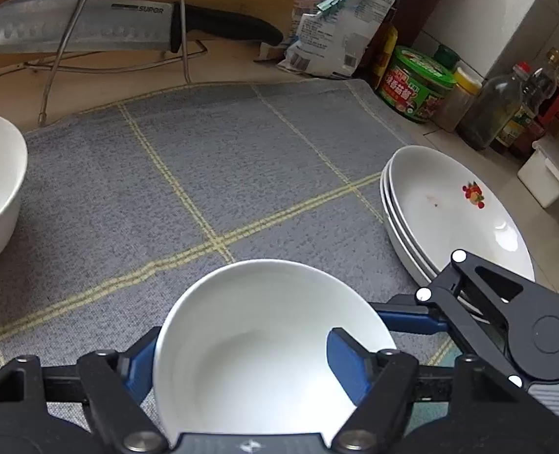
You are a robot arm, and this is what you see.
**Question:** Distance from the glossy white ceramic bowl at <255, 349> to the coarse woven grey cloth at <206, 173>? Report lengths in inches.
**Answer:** roughly 6.3 in

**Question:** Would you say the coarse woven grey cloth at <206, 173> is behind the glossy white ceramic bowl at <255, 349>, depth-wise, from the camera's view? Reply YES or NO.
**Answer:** YES

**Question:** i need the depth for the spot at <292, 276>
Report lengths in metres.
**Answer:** Approximately 0.166 m.

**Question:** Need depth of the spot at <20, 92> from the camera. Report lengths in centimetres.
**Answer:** Roughly 26.0 cm from the viewpoint.

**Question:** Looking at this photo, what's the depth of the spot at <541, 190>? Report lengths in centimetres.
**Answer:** Around 53.5 cm.

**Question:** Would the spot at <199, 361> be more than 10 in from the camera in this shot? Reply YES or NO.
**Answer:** NO

